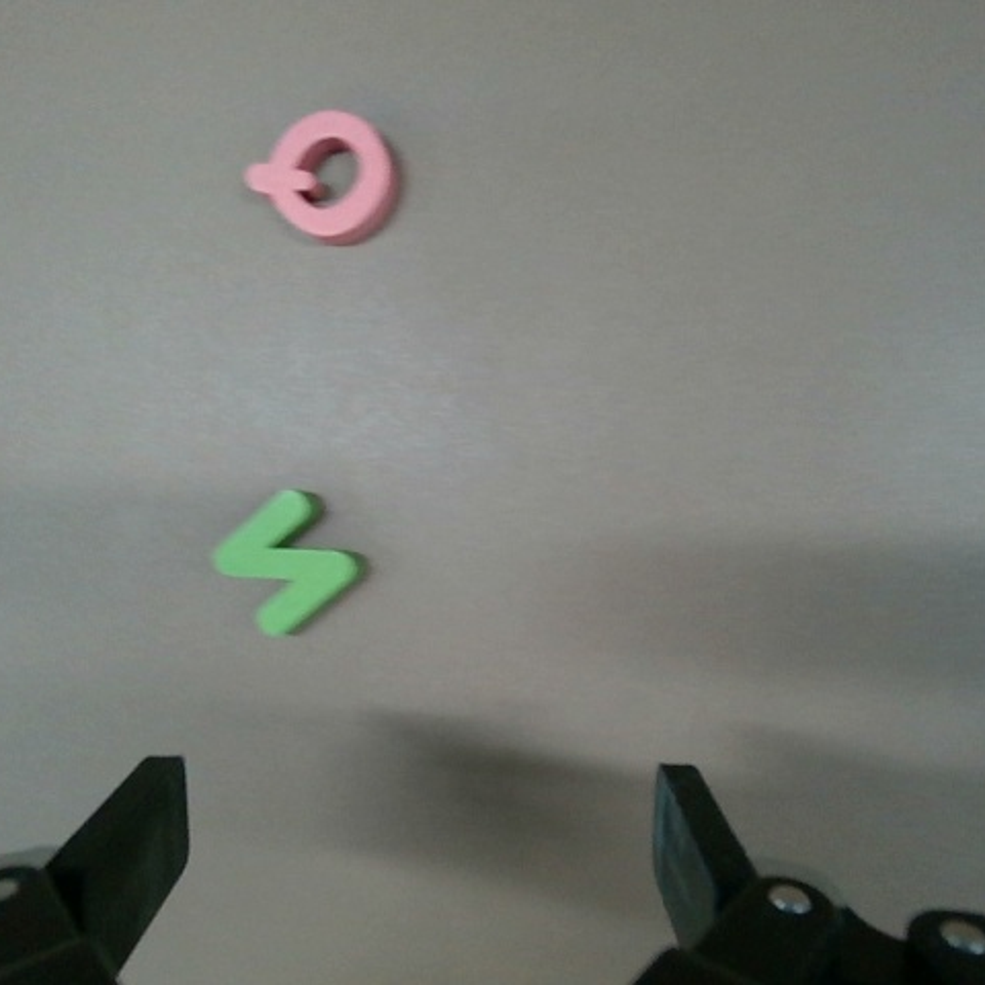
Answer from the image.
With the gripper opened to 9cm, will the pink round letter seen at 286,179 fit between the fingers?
yes
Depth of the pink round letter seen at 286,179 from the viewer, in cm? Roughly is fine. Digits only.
21
